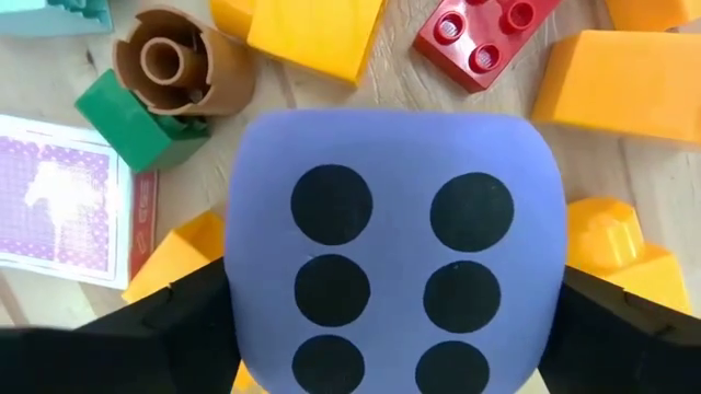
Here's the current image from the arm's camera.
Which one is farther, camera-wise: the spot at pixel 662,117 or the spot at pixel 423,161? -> the spot at pixel 662,117
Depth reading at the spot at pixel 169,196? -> 16.2 cm
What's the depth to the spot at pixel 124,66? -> 11.0 cm
